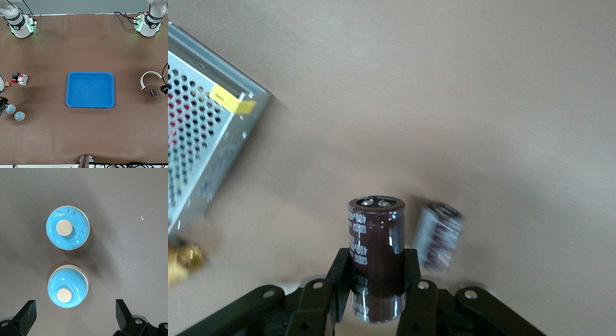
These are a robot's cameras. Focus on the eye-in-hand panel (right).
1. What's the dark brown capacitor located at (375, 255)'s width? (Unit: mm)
The estimated width of the dark brown capacitor located at (375, 255) is 27 mm.
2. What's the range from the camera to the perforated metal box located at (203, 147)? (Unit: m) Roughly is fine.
The perforated metal box located at (203, 147) lies at roughly 0.19 m from the camera.
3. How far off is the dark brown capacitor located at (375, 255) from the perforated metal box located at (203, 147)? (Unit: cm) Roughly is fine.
Going straight from the perforated metal box located at (203, 147) to the dark brown capacitor located at (375, 255) covers 15 cm.
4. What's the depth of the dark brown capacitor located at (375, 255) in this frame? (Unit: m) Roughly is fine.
The dark brown capacitor located at (375, 255) sits 0.13 m from the camera.
